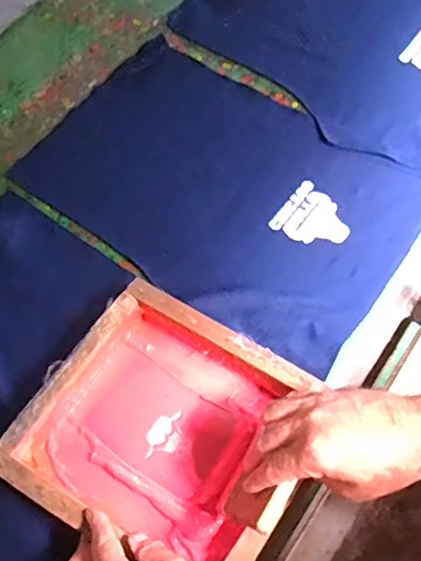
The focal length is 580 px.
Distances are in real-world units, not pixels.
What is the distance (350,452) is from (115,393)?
11.05 inches

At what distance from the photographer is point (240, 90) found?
81.3 centimetres

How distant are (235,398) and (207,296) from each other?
12.8 centimetres

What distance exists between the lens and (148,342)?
2.082 ft

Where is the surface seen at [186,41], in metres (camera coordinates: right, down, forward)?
(-0.034, -0.338, 0.870)

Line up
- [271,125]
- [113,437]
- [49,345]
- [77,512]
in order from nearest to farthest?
[77,512] < [113,437] < [49,345] < [271,125]

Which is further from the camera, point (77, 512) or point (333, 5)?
point (333, 5)

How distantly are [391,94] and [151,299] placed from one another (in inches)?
18.01

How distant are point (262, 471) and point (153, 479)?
15.1 centimetres

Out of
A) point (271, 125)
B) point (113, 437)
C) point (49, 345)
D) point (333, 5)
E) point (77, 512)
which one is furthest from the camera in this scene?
point (333, 5)

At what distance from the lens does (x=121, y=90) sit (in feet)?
2.734

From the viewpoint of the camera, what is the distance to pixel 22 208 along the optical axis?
73.1 cm

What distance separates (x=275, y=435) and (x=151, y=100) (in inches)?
20.99

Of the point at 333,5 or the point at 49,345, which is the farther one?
the point at 333,5

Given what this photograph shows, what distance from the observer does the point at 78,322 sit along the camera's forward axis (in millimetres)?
661

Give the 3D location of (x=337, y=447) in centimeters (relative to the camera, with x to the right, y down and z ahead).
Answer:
(9.6, 12.8, 42.2)

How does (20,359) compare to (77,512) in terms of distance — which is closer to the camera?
(77,512)

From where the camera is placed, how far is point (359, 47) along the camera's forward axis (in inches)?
33.78

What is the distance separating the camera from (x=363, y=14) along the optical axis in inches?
35.02

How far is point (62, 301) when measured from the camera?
67.4 cm

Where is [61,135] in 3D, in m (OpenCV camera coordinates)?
(-0.201, -0.190, 0.804)

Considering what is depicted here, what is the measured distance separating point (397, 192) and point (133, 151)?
34.6cm

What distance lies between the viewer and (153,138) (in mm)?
789
